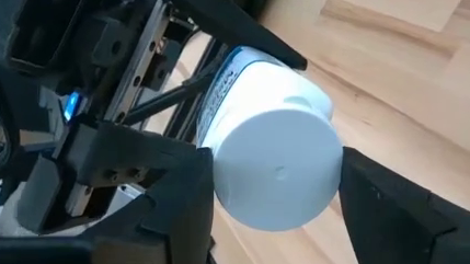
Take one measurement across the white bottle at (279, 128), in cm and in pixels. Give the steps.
True size ≈ 5.1 cm
Endpoints: (227, 210), (310, 81)
Size in pixels = √((310 - 227)² + (210 - 81)²) = 153 px
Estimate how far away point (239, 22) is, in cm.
16.7
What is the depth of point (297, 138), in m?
0.10
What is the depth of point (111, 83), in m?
0.17
